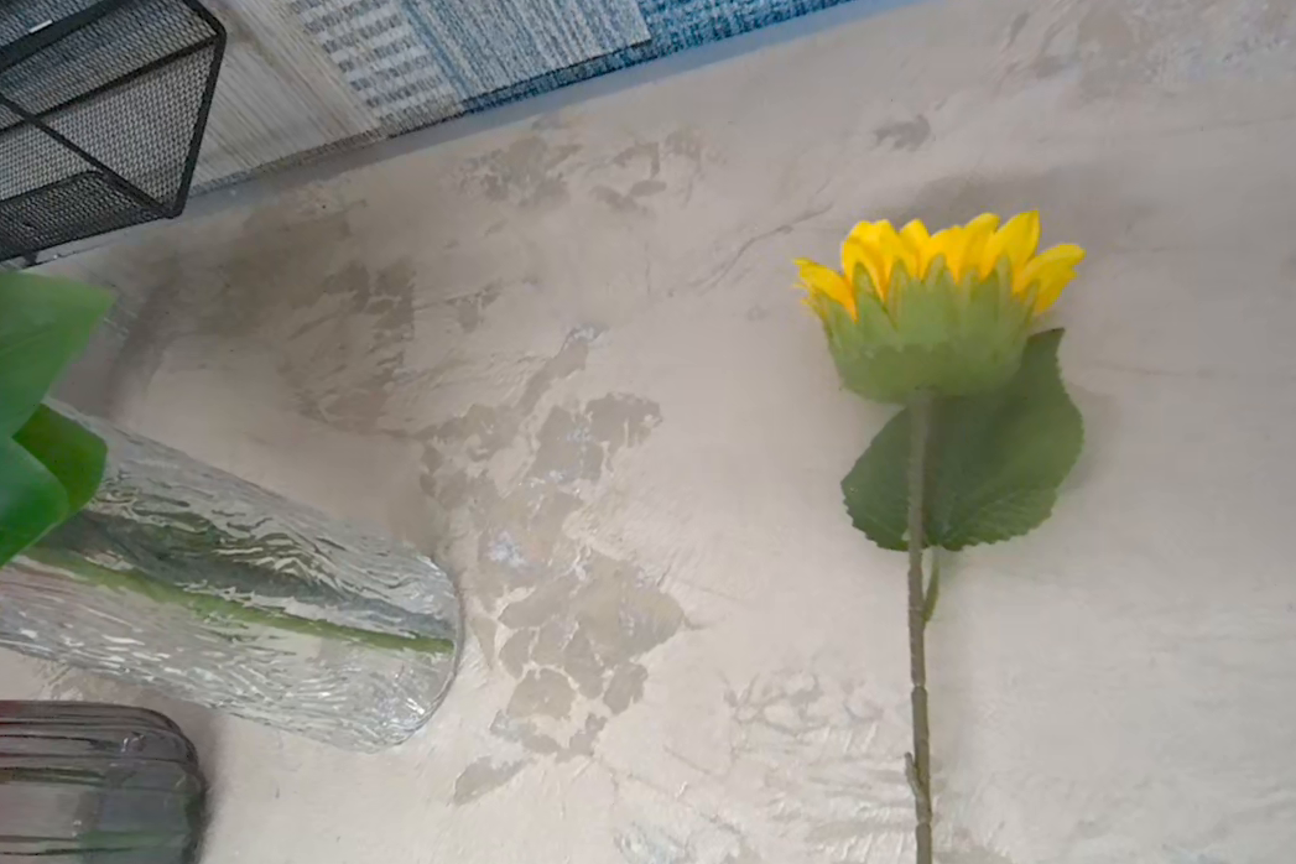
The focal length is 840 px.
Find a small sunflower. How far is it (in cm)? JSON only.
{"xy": [930, 305], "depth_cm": 26.4}
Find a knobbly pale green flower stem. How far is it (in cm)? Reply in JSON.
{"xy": [921, 402], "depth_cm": 29.3}
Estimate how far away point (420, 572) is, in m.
0.358
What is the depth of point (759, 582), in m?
0.312
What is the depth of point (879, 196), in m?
0.350
